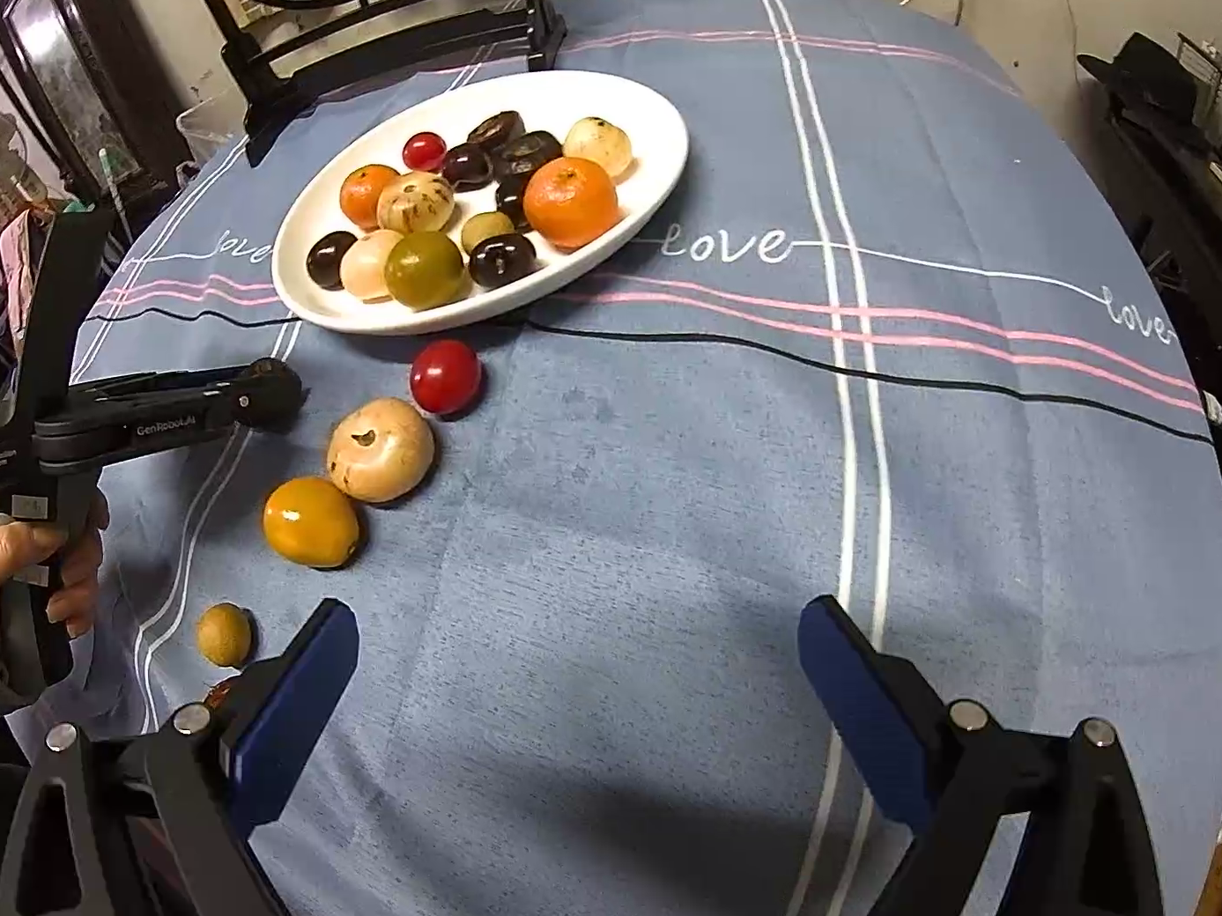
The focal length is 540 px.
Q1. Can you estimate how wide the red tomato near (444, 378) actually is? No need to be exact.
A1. 3 cm

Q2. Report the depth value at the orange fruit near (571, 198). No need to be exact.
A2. 23 cm

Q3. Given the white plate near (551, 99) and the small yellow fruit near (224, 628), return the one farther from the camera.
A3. the white plate

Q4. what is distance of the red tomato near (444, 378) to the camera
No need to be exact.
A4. 22 cm

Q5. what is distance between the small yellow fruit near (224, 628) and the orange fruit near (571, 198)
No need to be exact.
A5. 25 cm

